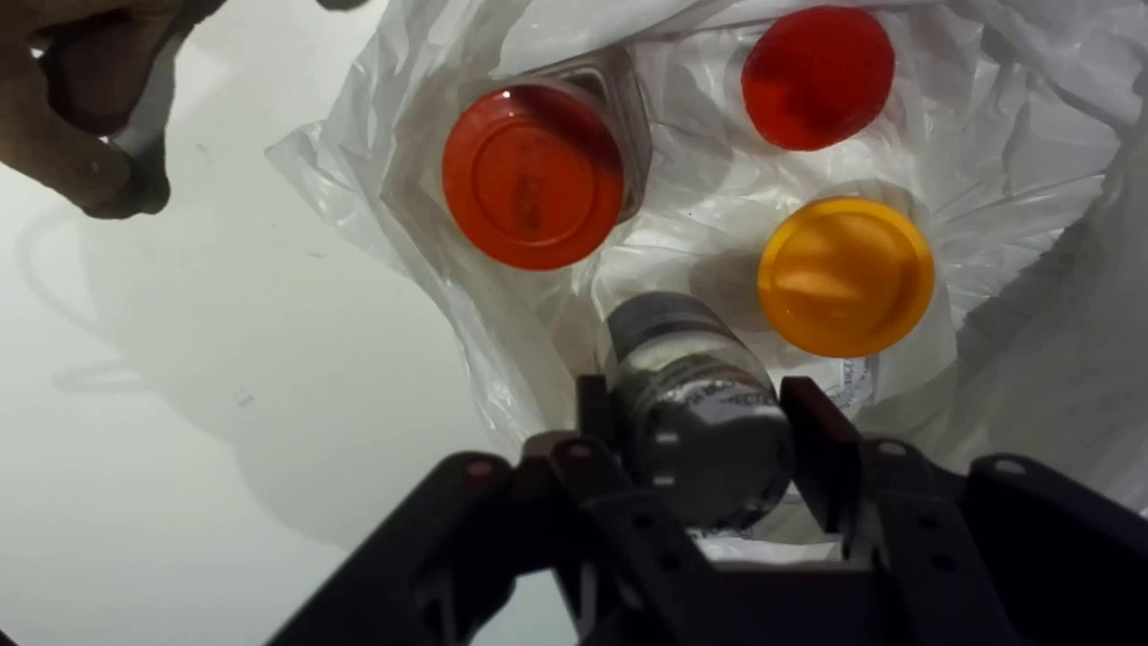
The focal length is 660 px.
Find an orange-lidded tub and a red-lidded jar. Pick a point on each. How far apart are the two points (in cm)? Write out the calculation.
Orange-lidded tub: pixel (847, 275), depth ≈ 20.3 cm
Red-lidded jar: pixel (534, 178), depth ≈ 15.1 cm
Difference in the image plane ≈ 9.5 cm
Depth difference = 20.3 - 15.1 = 5.2 cm
Straight-line distance = sqrt(difference in the image plane^2 + depth difference^2) = sqrt(9.5^2 + 5.2^2) = 10.8 cm
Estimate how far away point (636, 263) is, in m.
0.265
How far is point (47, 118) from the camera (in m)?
0.233
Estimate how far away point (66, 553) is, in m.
0.419
